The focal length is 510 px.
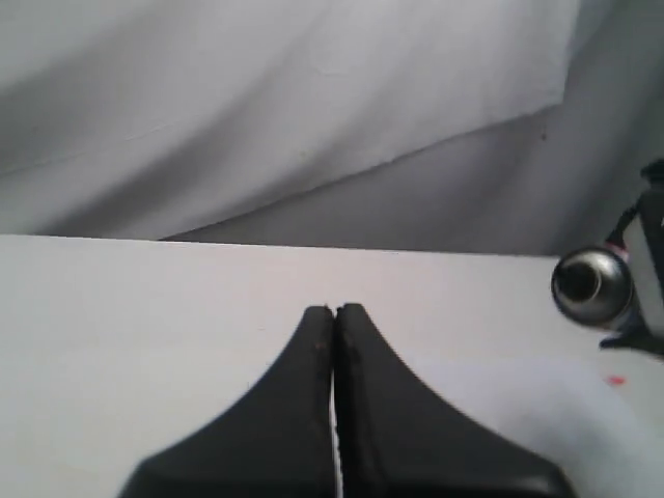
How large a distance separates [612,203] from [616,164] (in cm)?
10.0

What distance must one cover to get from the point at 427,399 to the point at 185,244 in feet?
2.153

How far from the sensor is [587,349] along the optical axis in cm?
58.8

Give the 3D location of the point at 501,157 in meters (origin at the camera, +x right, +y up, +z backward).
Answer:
(0.353, 0.142, -1.058)

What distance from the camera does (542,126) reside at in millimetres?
1047

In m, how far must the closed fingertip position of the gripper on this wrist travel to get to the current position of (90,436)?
0.334

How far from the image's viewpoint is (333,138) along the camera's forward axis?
94.7 cm

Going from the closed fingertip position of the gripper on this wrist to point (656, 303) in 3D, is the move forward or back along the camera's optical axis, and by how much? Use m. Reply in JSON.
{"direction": "forward", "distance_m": 0.182}

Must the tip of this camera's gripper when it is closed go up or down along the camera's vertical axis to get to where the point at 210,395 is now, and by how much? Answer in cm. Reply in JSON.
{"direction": "down", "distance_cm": 11.1}

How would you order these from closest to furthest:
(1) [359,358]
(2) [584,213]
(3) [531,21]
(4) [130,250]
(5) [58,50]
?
(1) [359,358], (4) [130,250], (5) [58,50], (3) [531,21], (2) [584,213]

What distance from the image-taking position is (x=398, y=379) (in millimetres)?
83

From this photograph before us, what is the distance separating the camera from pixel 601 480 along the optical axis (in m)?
0.409

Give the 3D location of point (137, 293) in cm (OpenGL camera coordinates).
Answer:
(-21.3, -7.4, -56.7)

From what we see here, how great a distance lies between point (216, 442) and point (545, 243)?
1.239 m

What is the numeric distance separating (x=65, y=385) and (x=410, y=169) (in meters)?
0.750

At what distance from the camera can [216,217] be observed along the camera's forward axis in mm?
960

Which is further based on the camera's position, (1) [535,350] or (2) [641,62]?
(2) [641,62]

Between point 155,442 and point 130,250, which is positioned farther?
point 130,250

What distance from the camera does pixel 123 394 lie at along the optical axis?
1.377 ft

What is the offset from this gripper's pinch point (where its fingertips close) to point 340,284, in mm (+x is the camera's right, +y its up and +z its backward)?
(12, -43, -532)

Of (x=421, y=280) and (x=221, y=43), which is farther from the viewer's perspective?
(x=221, y=43)

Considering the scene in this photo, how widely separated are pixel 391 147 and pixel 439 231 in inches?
9.21

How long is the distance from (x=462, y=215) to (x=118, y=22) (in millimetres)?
742

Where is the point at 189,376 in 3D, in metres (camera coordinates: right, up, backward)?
(-0.124, -0.132, -0.451)

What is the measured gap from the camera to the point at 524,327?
0.613 m

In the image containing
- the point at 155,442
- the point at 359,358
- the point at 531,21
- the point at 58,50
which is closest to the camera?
the point at 359,358

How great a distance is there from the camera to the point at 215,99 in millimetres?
872
